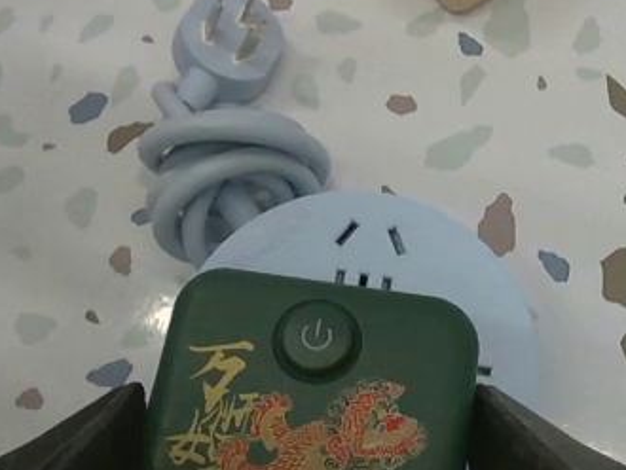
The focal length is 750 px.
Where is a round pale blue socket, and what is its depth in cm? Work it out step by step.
Position in the image: (448, 256)
Endpoints: (260, 215), (536, 329)
Size in pixels = √((536 - 260)² + (329 - 215)²) = 299 px
True size ≈ 8.0 cm
Depth = focal length · true size / size in pixels = 750 · 8.0 / 299 = 20.1 cm
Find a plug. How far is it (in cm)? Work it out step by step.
Position in the image: (304, 436)
Endpoints: (146, 409), (463, 469)
Size in pixels = √((463 - 146)² + (469 - 409)²) = 323 px
True size ≈ 5.7 cm
Depth = focal length · true size / size in pixels = 750 · 5.7 / 323 = 13.2 cm
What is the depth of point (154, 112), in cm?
27.2
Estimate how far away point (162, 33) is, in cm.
28.2
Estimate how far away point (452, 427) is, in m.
0.129
